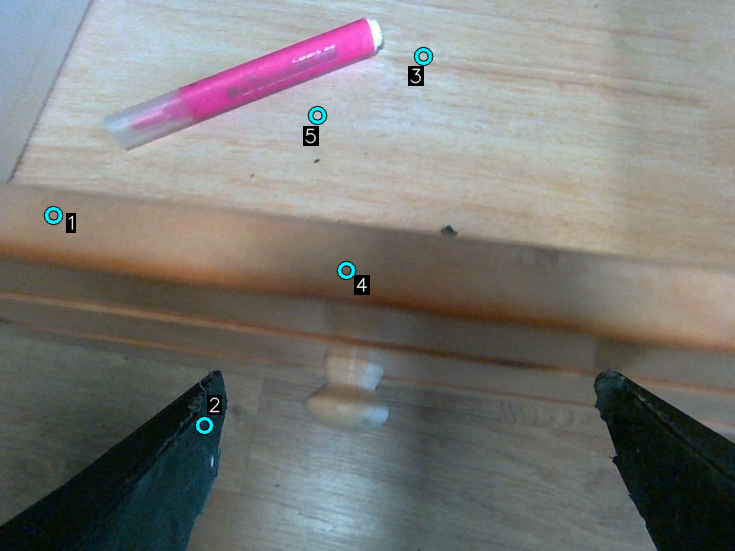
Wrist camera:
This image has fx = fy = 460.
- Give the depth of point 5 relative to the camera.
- 20.7 cm
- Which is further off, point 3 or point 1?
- point 3
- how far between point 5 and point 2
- 15.6 cm
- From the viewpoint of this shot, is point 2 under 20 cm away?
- yes
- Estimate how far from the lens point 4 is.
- 7.5 cm
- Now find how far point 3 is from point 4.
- 17.8 cm
